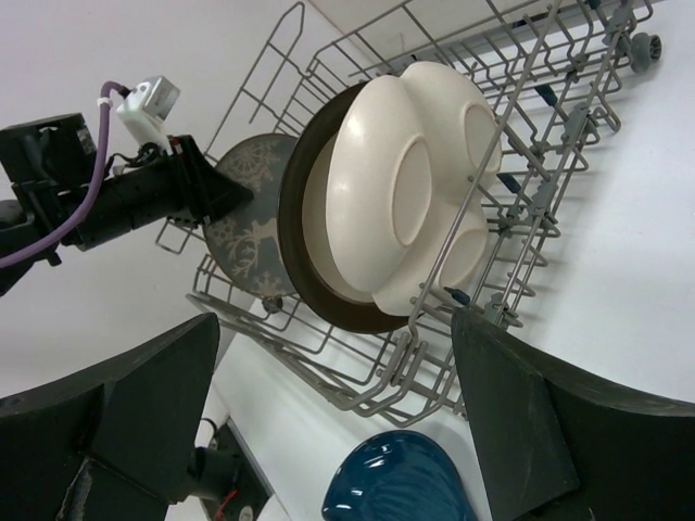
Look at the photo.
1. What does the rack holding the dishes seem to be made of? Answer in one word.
Metal
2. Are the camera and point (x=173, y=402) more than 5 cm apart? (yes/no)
Yes.
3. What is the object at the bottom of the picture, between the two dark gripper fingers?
It is a glossy dark blue dish.
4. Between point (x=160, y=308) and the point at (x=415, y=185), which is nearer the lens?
point at (x=415, y=185)
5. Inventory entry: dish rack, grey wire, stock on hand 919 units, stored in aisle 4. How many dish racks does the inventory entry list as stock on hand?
919 units
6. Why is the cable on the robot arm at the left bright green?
The cable at the left isn't green; it's purple.
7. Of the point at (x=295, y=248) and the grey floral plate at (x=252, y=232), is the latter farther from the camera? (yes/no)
Yes.
